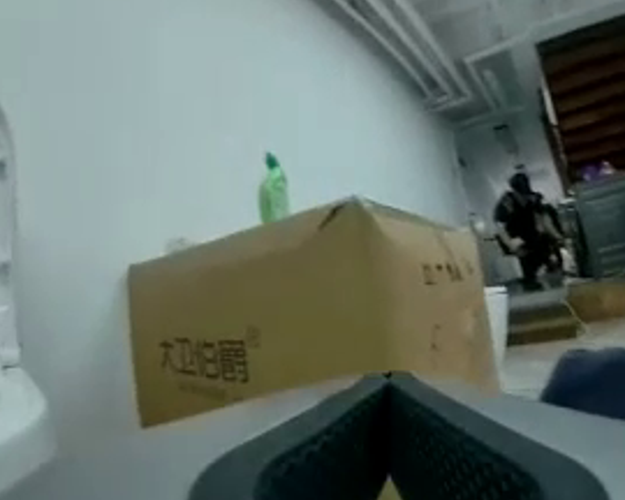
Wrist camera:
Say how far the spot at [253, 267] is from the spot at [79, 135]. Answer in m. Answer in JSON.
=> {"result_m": 0.74}
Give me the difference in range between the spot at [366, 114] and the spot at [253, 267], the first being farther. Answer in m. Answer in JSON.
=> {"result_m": 1.58}
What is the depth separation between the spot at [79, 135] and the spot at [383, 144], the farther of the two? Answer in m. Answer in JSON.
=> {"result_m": 1.35}
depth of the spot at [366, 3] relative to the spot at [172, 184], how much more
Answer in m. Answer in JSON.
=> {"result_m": 1.01}
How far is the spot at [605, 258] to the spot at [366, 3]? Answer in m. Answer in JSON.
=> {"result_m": 2.67}
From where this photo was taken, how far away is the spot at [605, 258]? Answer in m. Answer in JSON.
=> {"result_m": 2.11}
